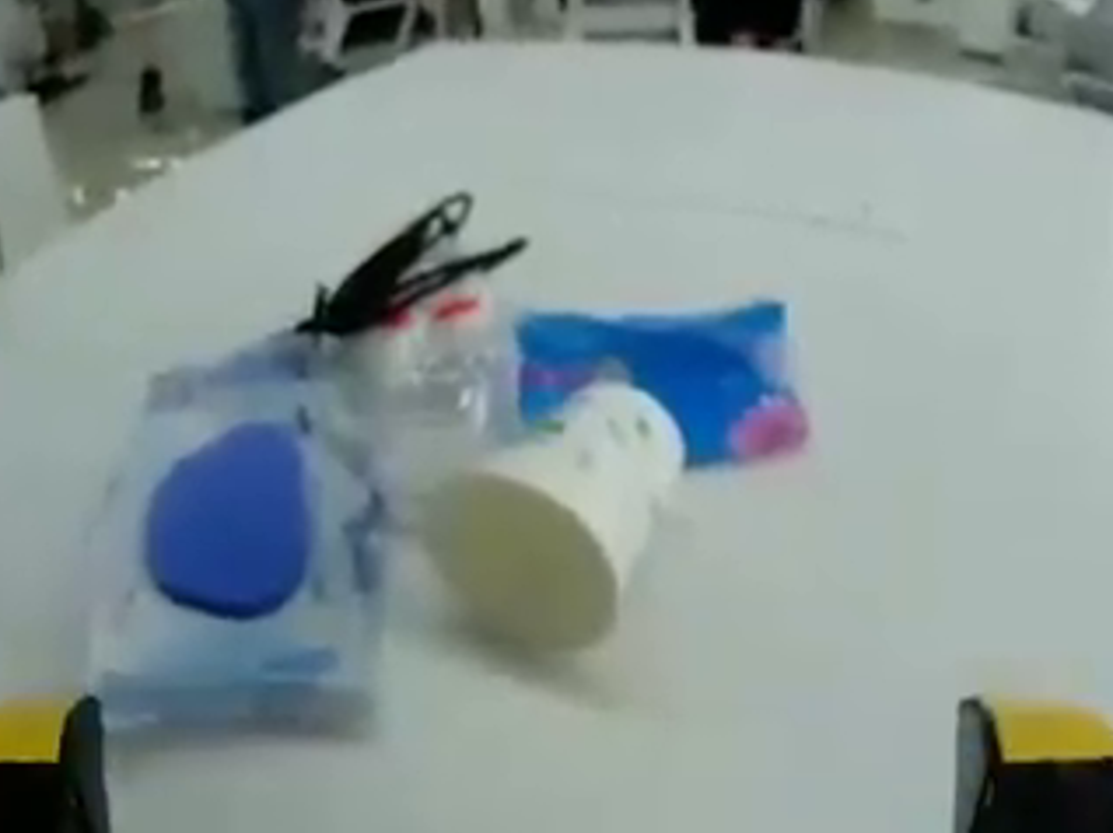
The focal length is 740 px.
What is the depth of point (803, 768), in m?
0.194
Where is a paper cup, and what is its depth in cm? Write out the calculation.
Position in the image: (533, 537)
Endpoints: (522, 444), (622, 596)
Span in pixels = sqrt((622 - 522)**2 + (596 - 444)**2) = 182 px
Actual span ~ 5.4 cm
Depth = focal length * actual span / span in pixels = 740 * 5.4 / 182 = 22.0 cm
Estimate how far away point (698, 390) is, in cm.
32.9
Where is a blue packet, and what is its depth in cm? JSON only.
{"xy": [239, 530], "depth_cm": 28.5}
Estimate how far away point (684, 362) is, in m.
0.335
